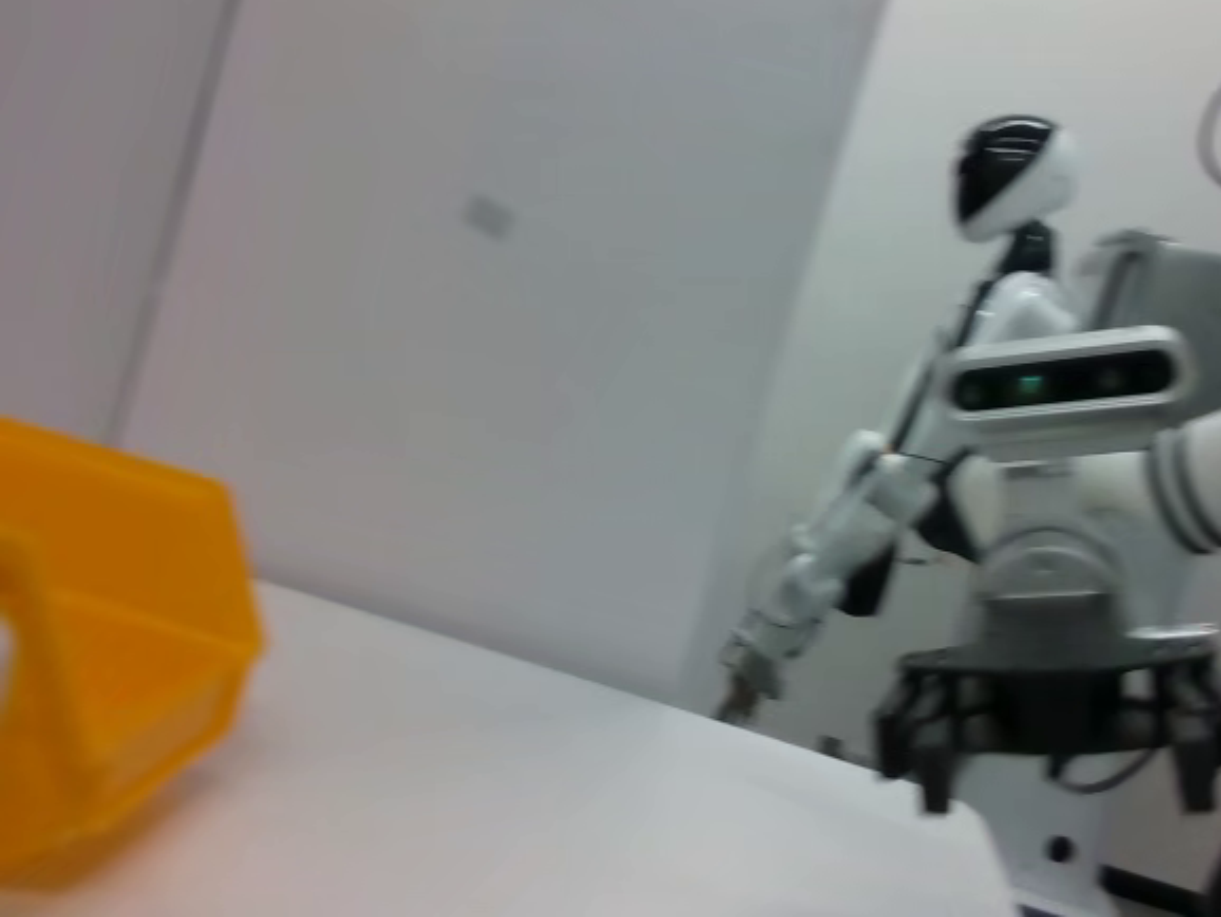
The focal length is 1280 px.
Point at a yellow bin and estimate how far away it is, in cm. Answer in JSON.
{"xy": [106, 666], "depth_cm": 52.2}
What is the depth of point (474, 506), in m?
0.826
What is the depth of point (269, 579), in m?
0.842
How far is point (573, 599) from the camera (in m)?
0.824
